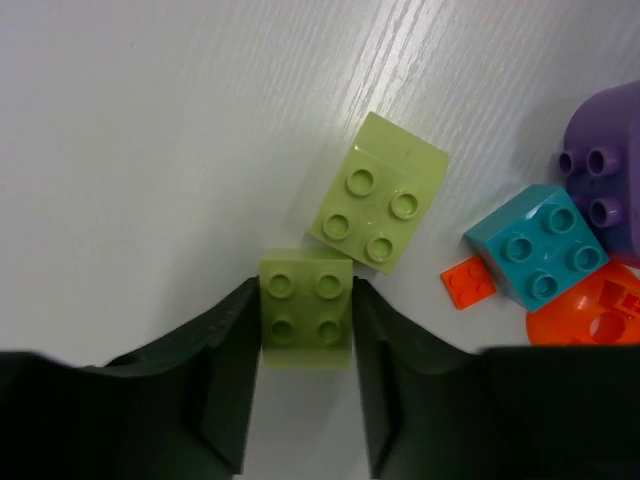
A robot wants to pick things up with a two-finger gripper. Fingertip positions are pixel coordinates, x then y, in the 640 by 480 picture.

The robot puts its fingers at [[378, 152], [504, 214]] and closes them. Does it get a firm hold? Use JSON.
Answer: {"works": false, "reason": "finger_hits_object"}

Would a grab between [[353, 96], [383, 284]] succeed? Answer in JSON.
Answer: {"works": true}

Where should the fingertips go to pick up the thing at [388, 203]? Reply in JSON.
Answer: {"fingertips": [[309, 155], [442, 226]]}

